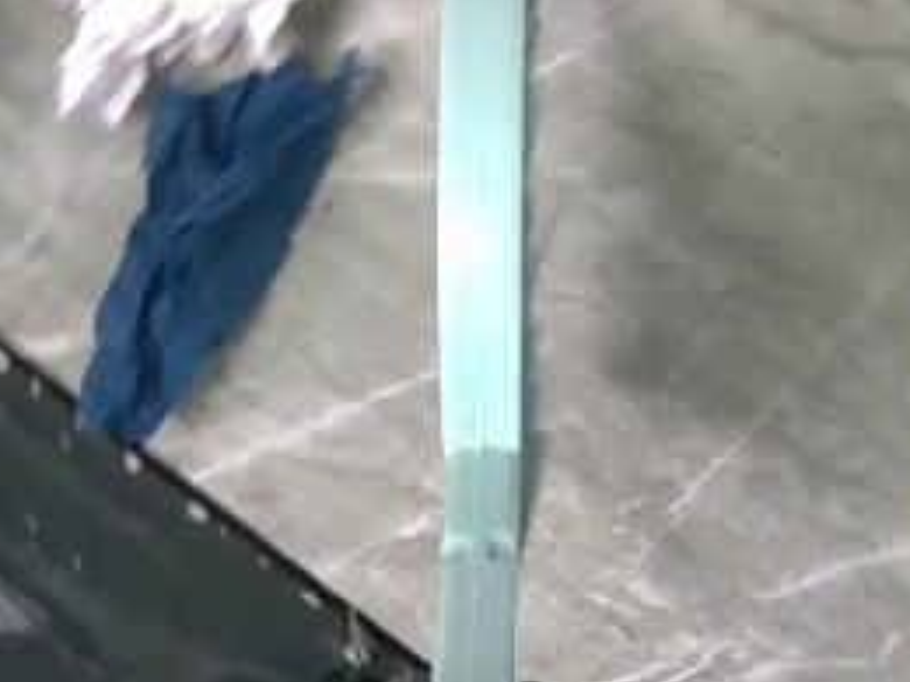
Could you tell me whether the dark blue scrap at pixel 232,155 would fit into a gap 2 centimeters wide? no
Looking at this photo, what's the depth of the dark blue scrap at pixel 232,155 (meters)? 0.304 meters
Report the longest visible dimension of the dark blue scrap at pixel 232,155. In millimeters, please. 93 millimeters
